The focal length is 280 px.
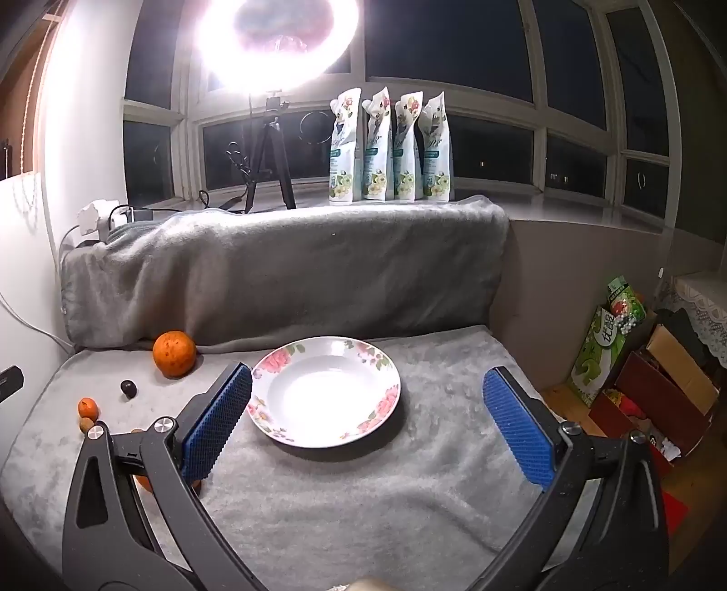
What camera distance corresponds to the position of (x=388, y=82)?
0.899 metres

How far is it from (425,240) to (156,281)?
0.404 m

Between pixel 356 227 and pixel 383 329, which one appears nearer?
pixel 356 227

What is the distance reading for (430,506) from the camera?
179mm

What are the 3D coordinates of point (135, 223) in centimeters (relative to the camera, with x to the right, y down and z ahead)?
(-36.7, -10.1, 32.6)

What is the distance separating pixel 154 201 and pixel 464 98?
1.326 m

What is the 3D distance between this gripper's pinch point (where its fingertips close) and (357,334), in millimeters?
296

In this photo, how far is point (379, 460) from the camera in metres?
0.235

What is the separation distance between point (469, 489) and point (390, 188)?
0.499 metres

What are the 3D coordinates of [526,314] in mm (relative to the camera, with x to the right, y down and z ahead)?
(310, 53, 474)

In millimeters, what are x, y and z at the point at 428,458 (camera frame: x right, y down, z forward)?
(62, 168, 232)

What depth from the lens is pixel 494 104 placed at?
94.8 cm

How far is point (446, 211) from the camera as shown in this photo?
1.239 ft

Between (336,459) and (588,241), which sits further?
(588,241)

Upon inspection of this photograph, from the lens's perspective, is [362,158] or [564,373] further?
[564,373]

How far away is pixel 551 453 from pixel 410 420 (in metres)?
0.248

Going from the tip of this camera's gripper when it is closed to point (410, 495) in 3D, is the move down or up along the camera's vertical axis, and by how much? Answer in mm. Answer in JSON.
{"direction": "down", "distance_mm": 145}

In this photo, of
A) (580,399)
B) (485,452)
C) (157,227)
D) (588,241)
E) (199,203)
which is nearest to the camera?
(485,452)

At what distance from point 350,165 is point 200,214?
0.912 feet

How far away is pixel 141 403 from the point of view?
272mm

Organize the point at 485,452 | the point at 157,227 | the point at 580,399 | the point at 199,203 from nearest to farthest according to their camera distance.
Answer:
the point at 485,452
the point at 157,227
the point at 580,399
the point at 199,203

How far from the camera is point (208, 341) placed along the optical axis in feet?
1.309

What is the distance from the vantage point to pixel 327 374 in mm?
347

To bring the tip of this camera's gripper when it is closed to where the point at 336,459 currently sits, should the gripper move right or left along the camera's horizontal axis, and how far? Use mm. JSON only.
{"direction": "left", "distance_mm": 29}

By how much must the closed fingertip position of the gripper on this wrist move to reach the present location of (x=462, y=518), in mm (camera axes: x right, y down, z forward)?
(79, 154, 31)

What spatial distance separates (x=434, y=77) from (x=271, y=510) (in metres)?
1.349

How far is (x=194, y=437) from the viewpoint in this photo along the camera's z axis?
0.062 m
